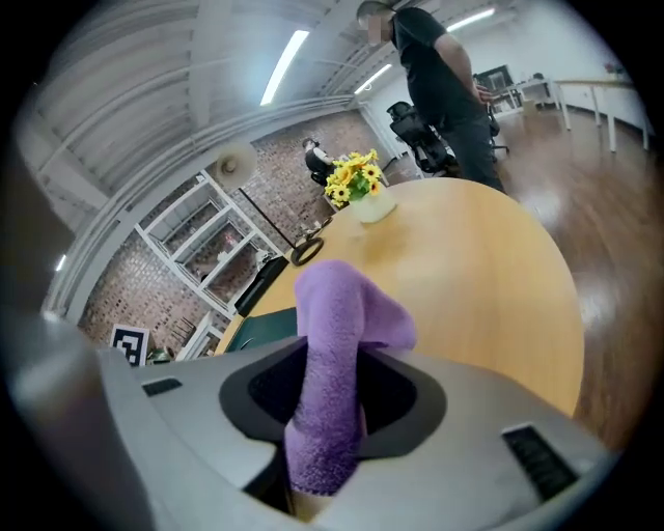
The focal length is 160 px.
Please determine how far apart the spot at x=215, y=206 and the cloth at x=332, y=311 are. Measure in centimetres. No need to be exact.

Looks like 272 centimetres.

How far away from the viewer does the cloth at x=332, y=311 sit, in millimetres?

The depth is 92 millimetres.

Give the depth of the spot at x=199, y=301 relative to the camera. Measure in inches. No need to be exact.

Approximately 71 inches.

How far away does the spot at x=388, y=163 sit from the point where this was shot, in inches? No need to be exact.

It's roughly 183 inches from the lens.

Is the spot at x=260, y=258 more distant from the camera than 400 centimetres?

no

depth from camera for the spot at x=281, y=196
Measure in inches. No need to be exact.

It's 104 inches away.

